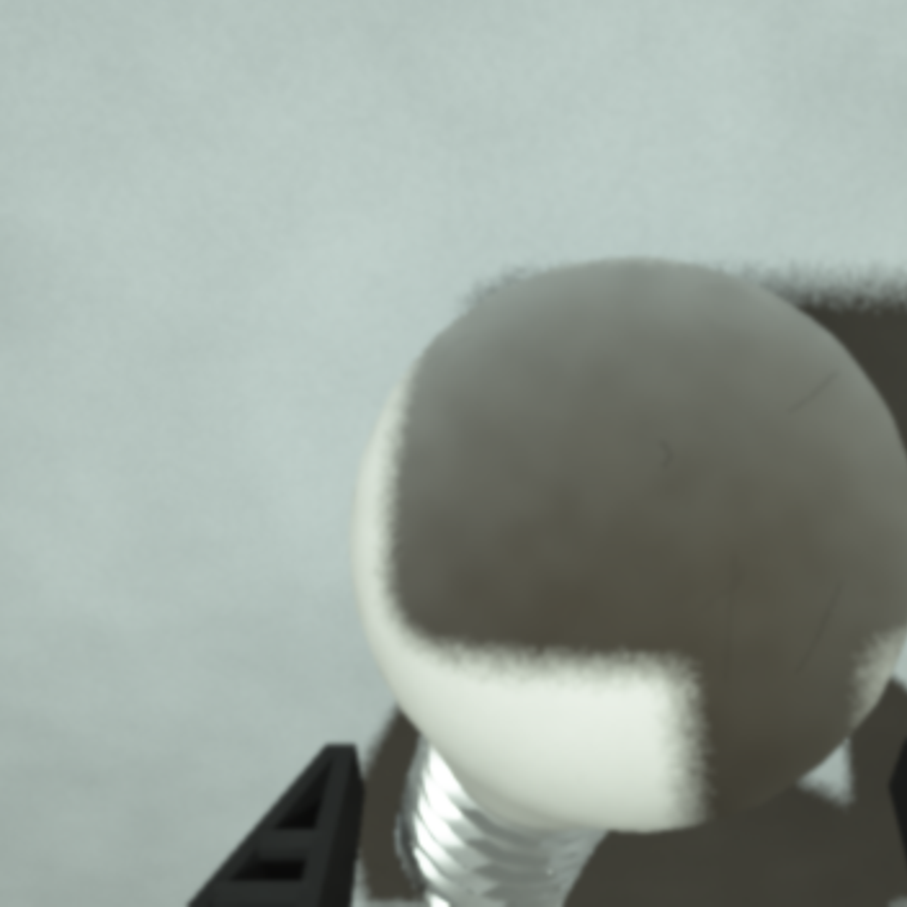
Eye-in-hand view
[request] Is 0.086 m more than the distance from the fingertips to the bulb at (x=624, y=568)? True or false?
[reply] true
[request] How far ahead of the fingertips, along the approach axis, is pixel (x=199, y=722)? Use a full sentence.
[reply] In the pointing direction, the distance still to close between the jaws and pixel (x=199, y=722) is 3.2 cm.
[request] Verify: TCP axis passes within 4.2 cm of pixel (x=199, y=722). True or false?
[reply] false
